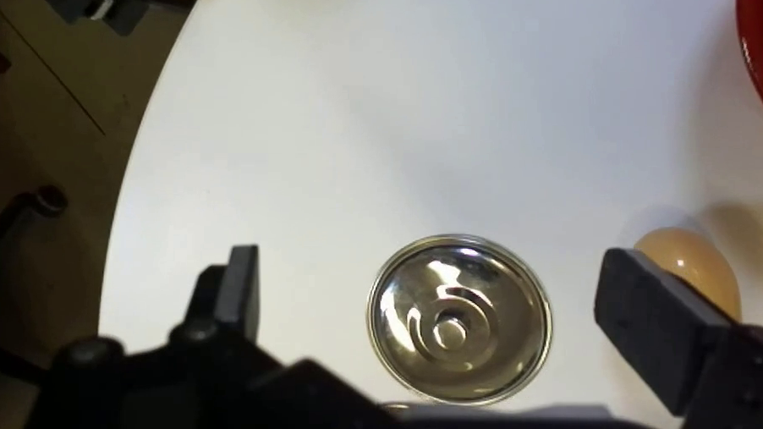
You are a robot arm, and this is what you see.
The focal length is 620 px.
### With a barrier placed midway between the egg at column 678, row 250 and the lid, which side of it in the image, right or left, would the arm reach to grab the lid? Return JSON.
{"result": "left"}

### If this photo were rotated 360 degrees, which side would the egg at column 678, row 250 be on, right or left? Return JSON.
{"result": "right"}

